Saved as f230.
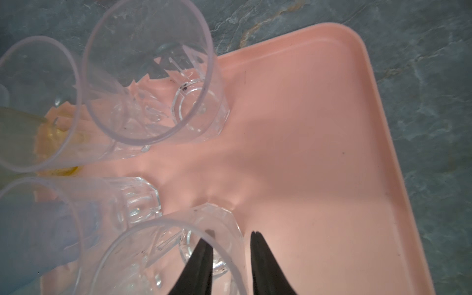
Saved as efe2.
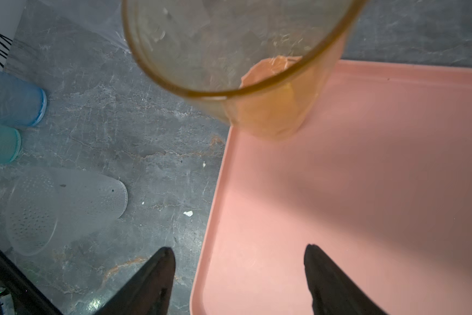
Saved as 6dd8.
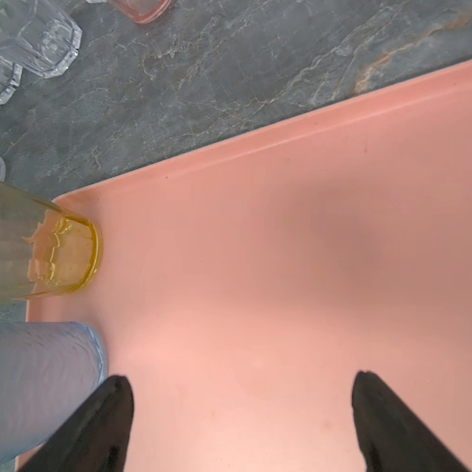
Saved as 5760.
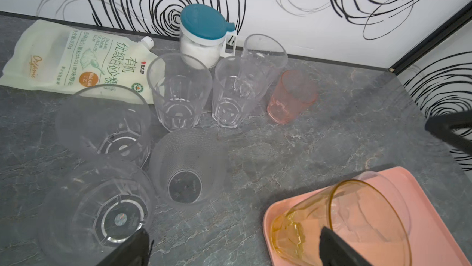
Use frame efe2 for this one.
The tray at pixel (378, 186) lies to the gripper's right.
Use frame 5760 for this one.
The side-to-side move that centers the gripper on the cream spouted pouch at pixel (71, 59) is 25.8 cm to the left.
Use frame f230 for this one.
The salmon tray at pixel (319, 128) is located 12.4 cm from the end effector's fingertips.
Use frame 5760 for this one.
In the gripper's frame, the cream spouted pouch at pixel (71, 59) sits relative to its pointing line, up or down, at 5.4 cm up.
